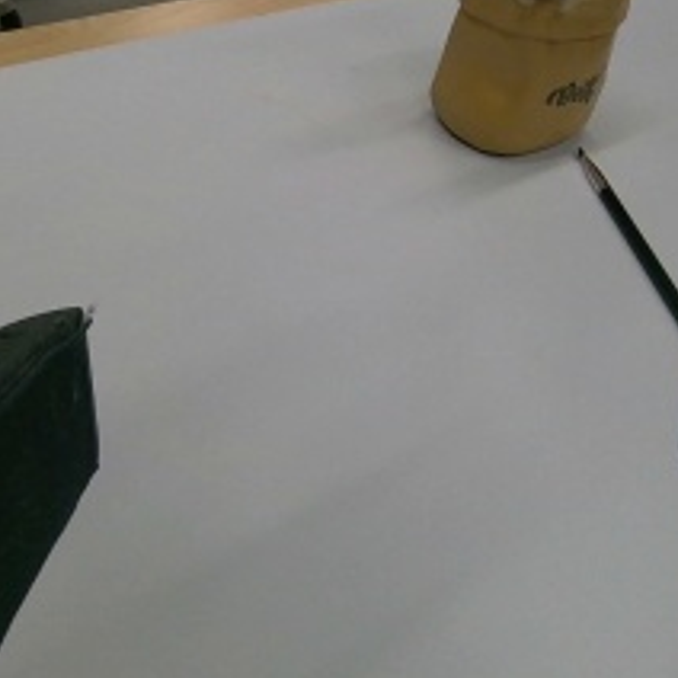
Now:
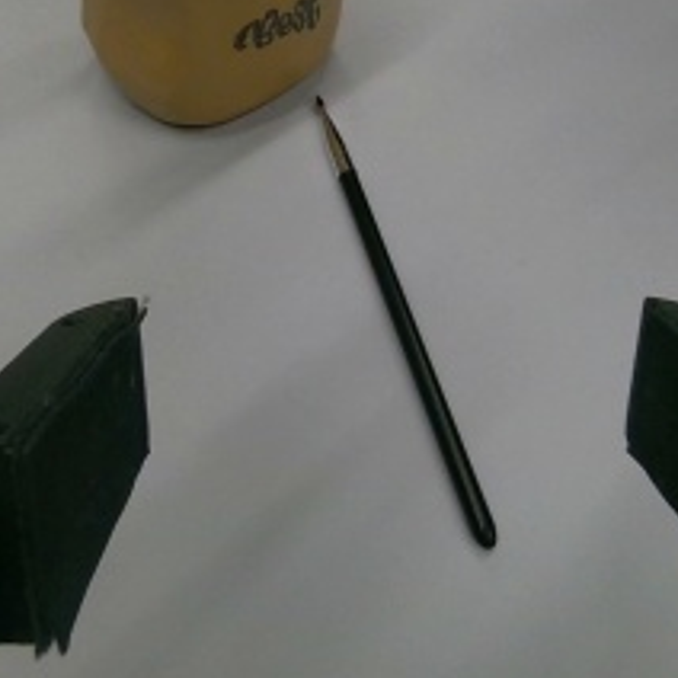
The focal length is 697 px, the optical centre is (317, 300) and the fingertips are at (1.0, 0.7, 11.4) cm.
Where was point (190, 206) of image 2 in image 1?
[500, 195]
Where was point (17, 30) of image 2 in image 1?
[371, 93]
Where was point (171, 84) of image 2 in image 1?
[495, 122]
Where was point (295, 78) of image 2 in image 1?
[564, 137]
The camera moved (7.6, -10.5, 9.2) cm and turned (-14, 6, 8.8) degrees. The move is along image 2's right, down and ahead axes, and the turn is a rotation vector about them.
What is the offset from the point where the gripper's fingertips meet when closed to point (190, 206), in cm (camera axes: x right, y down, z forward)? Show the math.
In image 1: (500, 195)
Lens distortion: small
Corrected for the turn = (500, 195) rotated by (14, -6, -8.8) degrees = (402, -8)
Shift in y = -8 - 206 = -214 px
Pixels from centre = -8 - 300 = -308 px
Depth = (focal length · move down - pixels from centre · move ahead) / shift = (697 · (-10.5) - (-308) · 9.2) / (-214) = (-7318.5 - (-2833.6)) / (-214) = -4484.9 / (-214) = 21.0 cm
Right of the camera = (x - centre x) · depth / focal length = (190 - 317) · 21.0 / 697 = -3.8 cm
Down from the camera = (y - centre y) · depth / focal length = (206 - 300) · 21.0 / 697 = -2.8 cm
Offset = (right, down, depth) - fingertips = (-3.8, -2.8, 21.0) - (1.0, 0.7, 11.4) = (-4.8, -3.5, 9.6) cm
Between the fingers? no
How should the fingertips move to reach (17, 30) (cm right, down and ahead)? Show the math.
In image 1: (371, 93)
Lens distortion: small
Corrected for the turn = (371, 93) rotated by (14, -6, -8.8) degrees = (250, -111)
Shift in x = 250 - 17 = 233 px
Pixels from centre = 250 - 317 = -67 px
Depth = (focal length · move right - pixels from centre · move ahead) / shift = (697 · 7.6 - (-67) · 9.2) / 233 = (5297.2 - (-616.4)) / 233 = 5913.6 / 233 = 25.4 cm
Right of the camera = (x - centre x) · depth / focal length = (17 - 317) · 25.4 / 697 = -10.9 cm
Down from the camera = (y - centre y) · depth / focal length = (30 - 300) · 25.4 / 697 = -9.8 cm
Offset = (right, down, depth) - fingertips = (-10.9, -9.8, 25.4) - (1.0, 0.7, 11.4) = (-11.9, -10.5, 14.0) cm
Between the fingers? no
